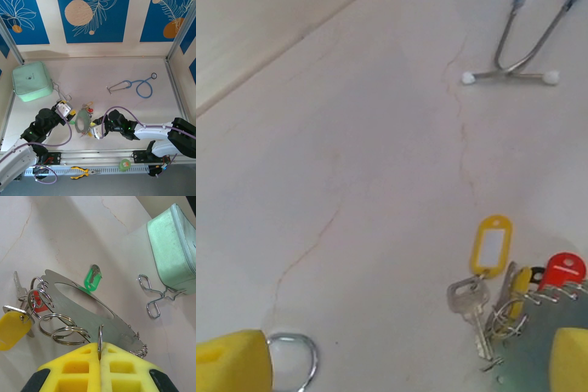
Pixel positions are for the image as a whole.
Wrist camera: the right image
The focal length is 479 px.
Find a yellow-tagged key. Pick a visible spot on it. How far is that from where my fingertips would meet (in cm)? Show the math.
Where the fingertips would meet: pixel (409, 354), depth: about 9.4 cm
Yellow-tagged key: pixel (490, 244), depth: about 31.1 cm
Forward = object depth - fingertip depth = 31.1 - 9.4 = 21.7 cm
Right of the fingertips: about 5.6 cm
Down from the fingertips: about 0.9 cm
Distance = sqrt(forward^2 + right^2 + down^2) = sqrt(21.7^2 + 5.6^2 + 0.9^2) = 22.4 cm
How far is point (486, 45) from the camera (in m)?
0.463
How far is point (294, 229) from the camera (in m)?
0.383
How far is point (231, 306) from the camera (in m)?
0.352
